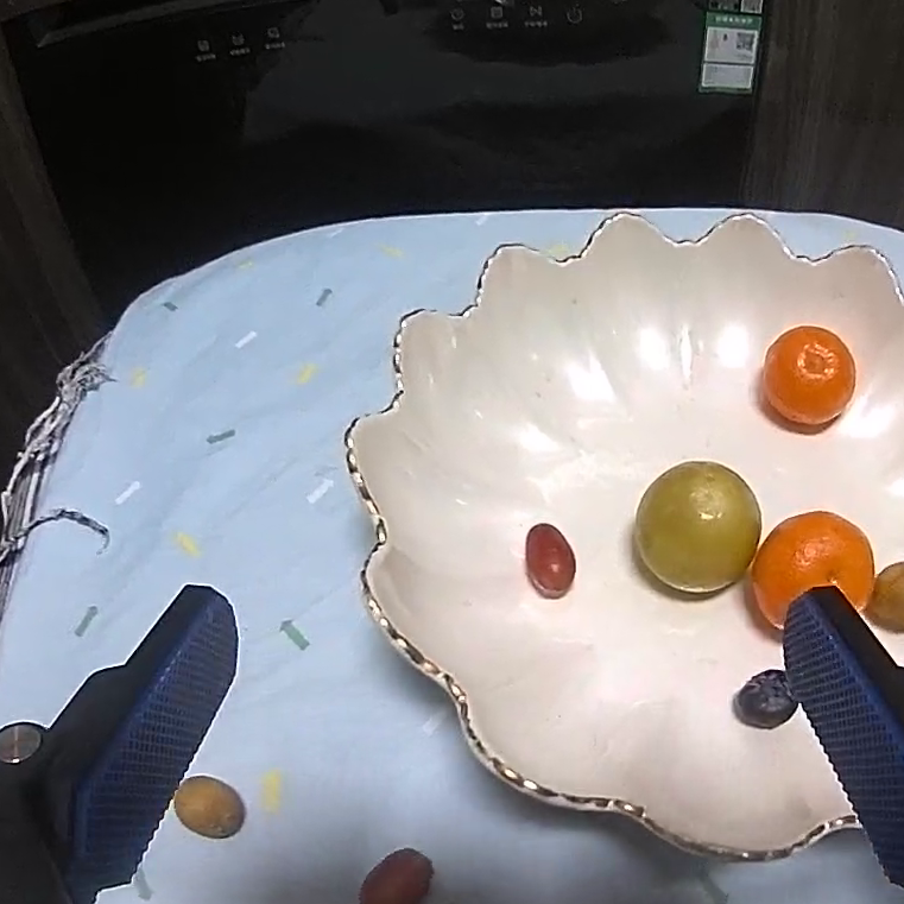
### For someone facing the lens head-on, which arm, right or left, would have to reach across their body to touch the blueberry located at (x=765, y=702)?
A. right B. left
A. right

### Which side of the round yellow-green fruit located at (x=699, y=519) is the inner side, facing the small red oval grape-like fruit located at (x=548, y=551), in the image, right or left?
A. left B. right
A. left

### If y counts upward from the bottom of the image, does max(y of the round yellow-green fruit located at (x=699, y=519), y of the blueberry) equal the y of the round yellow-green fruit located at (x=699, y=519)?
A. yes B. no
A. yes

